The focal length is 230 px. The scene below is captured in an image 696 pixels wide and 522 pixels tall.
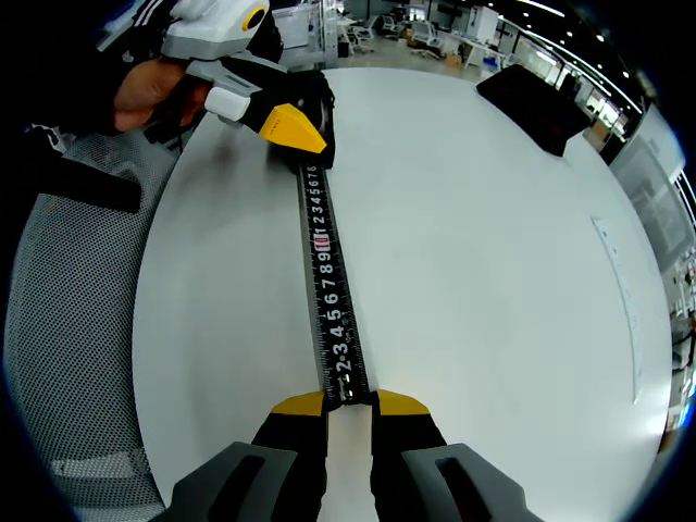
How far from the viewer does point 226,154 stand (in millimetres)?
212

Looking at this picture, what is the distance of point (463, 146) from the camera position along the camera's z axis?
21.7 cm

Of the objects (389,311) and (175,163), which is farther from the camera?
(175,163)

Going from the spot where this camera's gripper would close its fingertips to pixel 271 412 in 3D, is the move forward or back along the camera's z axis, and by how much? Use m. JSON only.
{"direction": "back", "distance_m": 0.048}

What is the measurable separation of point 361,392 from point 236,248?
13.0 cm

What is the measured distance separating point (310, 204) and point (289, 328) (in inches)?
3.29

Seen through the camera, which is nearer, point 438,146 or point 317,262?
point 317,262

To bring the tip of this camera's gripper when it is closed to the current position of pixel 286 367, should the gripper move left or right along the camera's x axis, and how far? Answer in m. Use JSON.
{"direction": "left", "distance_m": 0.042}

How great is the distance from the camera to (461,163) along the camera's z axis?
0.202m

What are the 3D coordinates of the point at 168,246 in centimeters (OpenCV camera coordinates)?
(-16.8, -2.8, 16.1)

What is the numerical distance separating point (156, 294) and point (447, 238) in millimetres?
241

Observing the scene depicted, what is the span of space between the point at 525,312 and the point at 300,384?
0.546ft

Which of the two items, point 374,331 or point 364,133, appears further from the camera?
point 364,133

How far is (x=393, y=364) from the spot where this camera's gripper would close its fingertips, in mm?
23

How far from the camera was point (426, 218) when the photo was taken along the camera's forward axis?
16.9 cm

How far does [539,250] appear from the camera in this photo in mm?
158

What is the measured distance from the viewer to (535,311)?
136 millimetres

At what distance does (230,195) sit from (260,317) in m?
0.119

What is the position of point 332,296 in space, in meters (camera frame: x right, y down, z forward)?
(-0.010, 0.011, 0.126)

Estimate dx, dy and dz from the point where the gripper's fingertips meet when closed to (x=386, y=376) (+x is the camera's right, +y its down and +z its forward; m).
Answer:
(0.017, -0.003, 0.000)

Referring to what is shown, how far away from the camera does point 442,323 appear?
13.7cm

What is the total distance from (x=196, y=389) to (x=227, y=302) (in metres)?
0.067

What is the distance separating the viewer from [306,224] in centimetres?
15.1

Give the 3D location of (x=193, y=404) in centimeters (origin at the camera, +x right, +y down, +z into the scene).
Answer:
(-10.9, 8.8, 11.2)

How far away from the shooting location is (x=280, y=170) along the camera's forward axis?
190 millimetres
